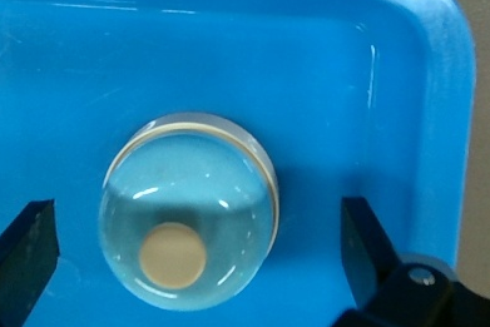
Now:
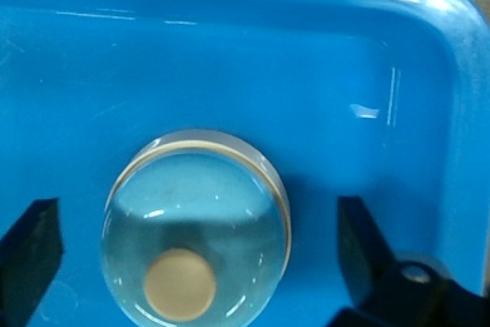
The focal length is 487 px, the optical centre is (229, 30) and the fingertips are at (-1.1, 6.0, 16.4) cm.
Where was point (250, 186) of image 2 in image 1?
[238, 164]
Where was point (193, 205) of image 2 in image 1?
[185, 182]
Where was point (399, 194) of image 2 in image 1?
[379, 173]
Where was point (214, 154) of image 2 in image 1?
[205, 135]
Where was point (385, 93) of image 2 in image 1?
[366, 75]
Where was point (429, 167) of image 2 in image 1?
[406, 145]
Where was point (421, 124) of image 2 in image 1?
[399, 104]
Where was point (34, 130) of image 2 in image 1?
[34, 117]
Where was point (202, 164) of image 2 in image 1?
[193, 145]
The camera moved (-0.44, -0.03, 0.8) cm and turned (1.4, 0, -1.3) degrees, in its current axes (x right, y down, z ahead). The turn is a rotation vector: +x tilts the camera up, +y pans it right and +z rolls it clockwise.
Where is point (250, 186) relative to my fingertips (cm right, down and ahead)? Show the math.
Match in image 1: (238, 164)
Lens distortion: small
Without the rotation = (238, 164) rotated by (-1.4, 0, 1.3) degrees = (235, 177)
Shift in x = 235 - 250 = -15 px
Pixels from centre = 235 - 229 = 6 px
Depth = (focal length * move right - pixels from centre * move ahead) / shift = (487 * (-0.44) - 6 * 0.8) / (-15) = (-214.28 - 4.8) / (-15) = -219.08 / (-15) = 14.6 cm
Right of the camera = (x - centre x) * depth / focal length = (250 - 229) * 14.6 / 487 = 0.6 cm
Down from the camera = (y - centre y) * depth / focal length = (186 - 30) * 14.6 / 487 = 4.7 cm
Offset = (right, down, depth) - fingertips = (0.6, 4.7, 14.6) - (-1.1, 6.0, 16.4) = (1.7, -1.3, -1.8) cm
Would the fingertips close on that exact spot? maybe
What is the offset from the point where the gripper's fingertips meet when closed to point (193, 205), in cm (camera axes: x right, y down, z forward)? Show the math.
Match in image 1: (185, 182)
Lens distortion: small
Without the rotation = (185, 182) rotated by (-1.4, 0, 1.3) degrees = (181, 194)
Shift in x = 181 - 193 = -12 px
Pixels from centre = 181 - 229 = -48 px
Depth = (focal length * move right - pixels from centre * move ahead) / shift = (487 * (-0.44) - (-48) * 0.8) / (-12) = (-214.28 - (-38.4)) / (-12) = -175.88 / (-12) = 14.7 cm
Right of the camera = (x - centre x) * depth / focal length = (193 - 229) * 14.7 / 487 = -1.1 cm
Down from the camera = (y - centre y) * depth / focal length = (205 - 30) * 14.7 / 487 = 5.3 cm
Offset = (right, down, depth) - fingertips = (-1.1, 5.3, 14.7) - (-1.1, 6.0, 16.4) = (0.0, -0.7, -1.7) cm
Would the fingertips close on that exact spot? yes
